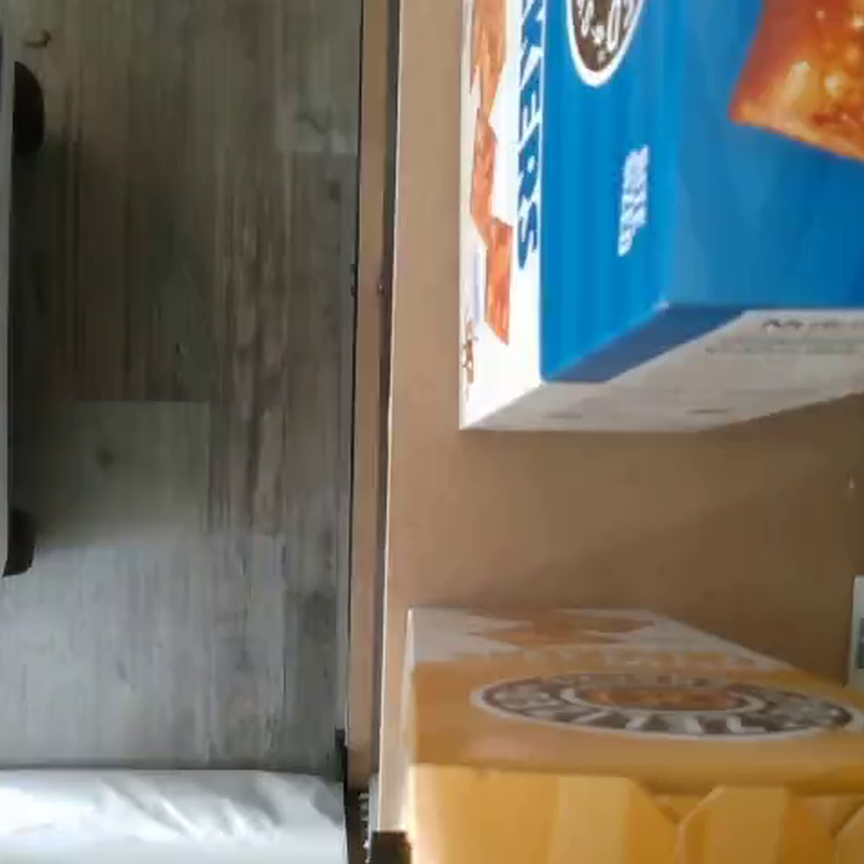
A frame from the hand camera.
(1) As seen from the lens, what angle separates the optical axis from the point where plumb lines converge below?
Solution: 7 deg
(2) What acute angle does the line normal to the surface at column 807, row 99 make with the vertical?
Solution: 14 deg
